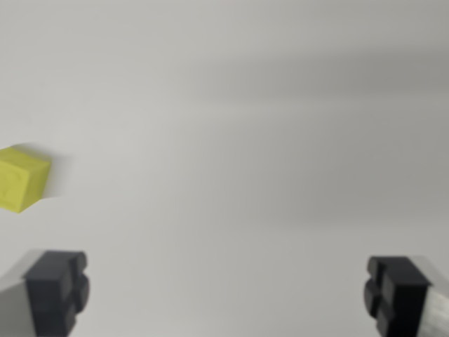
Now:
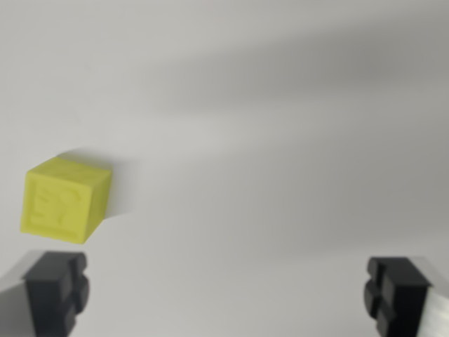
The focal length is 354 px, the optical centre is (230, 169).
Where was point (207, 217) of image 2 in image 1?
[122, 207]
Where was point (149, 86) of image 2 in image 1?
[86, 103]
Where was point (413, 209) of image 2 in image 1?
[276, 218]
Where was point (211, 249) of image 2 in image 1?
[123, 232]
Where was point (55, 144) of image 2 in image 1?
[10, 137]
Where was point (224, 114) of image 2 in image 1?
[142, 130]
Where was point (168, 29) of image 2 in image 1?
[105, 64]
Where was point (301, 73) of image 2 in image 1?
[200, 108]
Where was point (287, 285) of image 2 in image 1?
[180, 266]
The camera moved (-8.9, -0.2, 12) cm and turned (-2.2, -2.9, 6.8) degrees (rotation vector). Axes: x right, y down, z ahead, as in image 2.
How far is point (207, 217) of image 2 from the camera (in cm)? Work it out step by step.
In image 1: (122, 207)
Lens distortion: small
Without the rotation = (122, 207) rotated by (2.2, 2.9, -6.8) degrees = (146, 204)
Parallax in x = 146 − 207 = -61 px
Pixels from centre = 146 − 230 = -84 px
Depth = (focal length × move right − pixels from centre × move ahead) ÷ parallax = (354 × (-8.9) − (-84) × 12) ÷ (-61) = (-3150.6 − (-1008)) ÷ (-61) = -2142.6 ÷ (-61) = 35.1 cm
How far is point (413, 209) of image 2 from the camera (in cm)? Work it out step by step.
In image 1: (276, 218)
Lens distortion: small
Without the rotation = (276, 218) rotated by (2.2, 2.9, -6.8) degrees = (299, 198)
Parallax in x = 299 − 413 = -114 px
Pixels from centre = 299 − 230 = 69 px
Depth = (focal length × move right − pixels from centre × move ahead) ÷ parallax = (354 × (-8.9) − 69 × 12) ÷ (-114) = (-3150.6 − 828) ÷ (-114) = -3978.6 ÷ (-114) = 34.9 cm
